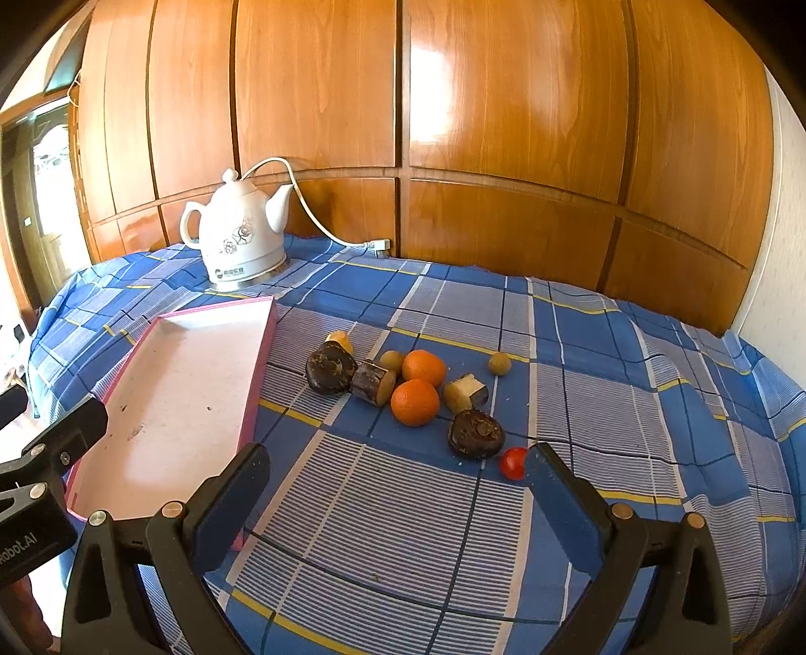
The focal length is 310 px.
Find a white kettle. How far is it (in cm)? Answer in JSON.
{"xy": [242, 223], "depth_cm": 40.7}
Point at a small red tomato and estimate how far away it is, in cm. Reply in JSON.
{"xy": [513, 460], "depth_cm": 20.8}
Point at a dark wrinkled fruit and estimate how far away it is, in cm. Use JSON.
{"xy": [331, 367], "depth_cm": 27.5}
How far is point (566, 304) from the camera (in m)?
0.429
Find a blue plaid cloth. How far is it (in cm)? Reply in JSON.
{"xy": [382, 542], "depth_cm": 17.6}
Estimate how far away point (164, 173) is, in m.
0.582
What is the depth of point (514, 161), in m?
0.404
